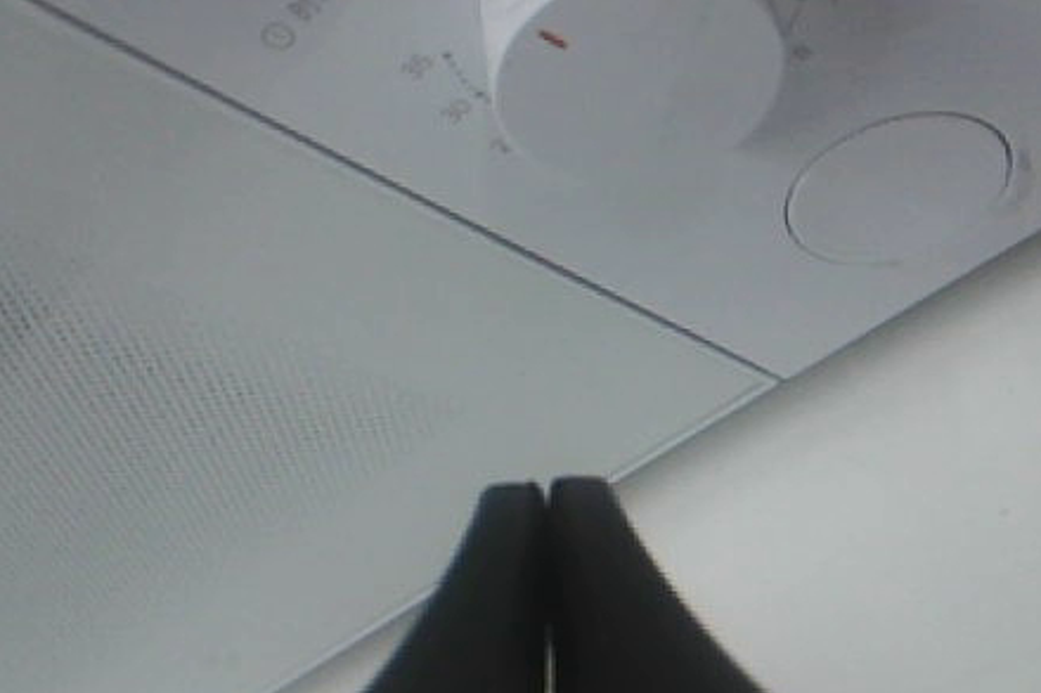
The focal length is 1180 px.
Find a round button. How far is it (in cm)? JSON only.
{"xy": [902, 190], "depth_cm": 18.8}
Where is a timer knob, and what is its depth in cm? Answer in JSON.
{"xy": [632, 17], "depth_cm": 13.6}
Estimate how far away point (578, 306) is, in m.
0.205
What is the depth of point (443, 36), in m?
0.157
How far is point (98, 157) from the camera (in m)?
0.170
